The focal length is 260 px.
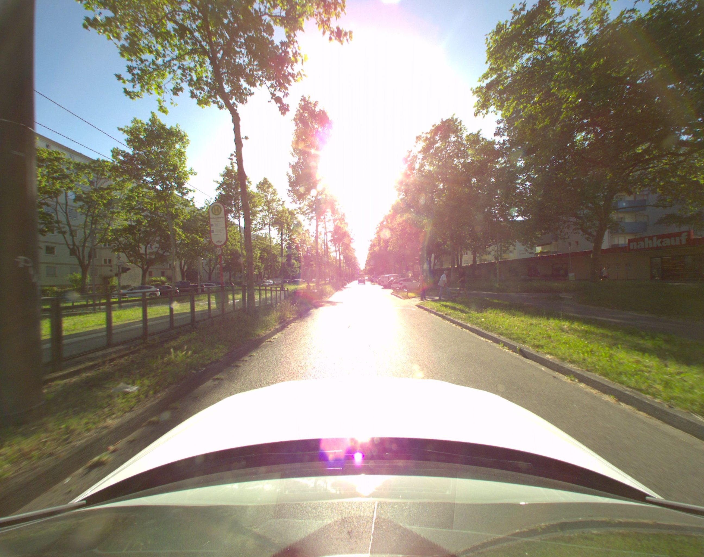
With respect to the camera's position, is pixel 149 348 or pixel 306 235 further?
pixel 306 235

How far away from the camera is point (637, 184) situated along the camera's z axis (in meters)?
7.78

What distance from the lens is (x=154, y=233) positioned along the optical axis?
37.0 m

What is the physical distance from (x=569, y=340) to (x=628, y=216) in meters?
45.1

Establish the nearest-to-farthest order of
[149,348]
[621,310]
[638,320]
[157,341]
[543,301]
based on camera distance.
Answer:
1. [149,348]
2. [157,341]
3. [638,320]
4. [621,310]
5. [543,301]

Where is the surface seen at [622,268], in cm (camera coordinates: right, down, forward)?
(3084, -97, 3056)

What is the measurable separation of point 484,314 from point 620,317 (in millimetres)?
3526

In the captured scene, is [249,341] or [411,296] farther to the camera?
[411,296]

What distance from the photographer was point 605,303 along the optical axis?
10.3 m

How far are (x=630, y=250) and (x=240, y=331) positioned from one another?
3877 cm

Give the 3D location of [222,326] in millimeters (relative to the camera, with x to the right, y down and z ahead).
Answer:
(-3414, 1239, 6695)

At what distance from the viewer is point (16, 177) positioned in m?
2.49

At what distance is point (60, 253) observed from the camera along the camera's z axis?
1420 inches

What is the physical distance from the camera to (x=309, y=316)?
10.6m

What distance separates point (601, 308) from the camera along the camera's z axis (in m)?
9.33

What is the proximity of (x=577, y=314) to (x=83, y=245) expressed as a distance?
50801mm

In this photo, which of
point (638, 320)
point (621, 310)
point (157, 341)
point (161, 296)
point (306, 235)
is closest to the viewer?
point (157, 341)

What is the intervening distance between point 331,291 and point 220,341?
17544mm

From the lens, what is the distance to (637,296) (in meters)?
10.1

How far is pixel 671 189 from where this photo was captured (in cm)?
2008

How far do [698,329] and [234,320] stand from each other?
11137 millimetres

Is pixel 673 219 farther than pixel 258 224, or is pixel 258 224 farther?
pixel 258 224

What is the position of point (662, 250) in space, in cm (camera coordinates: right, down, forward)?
(3088, -262, 2664)
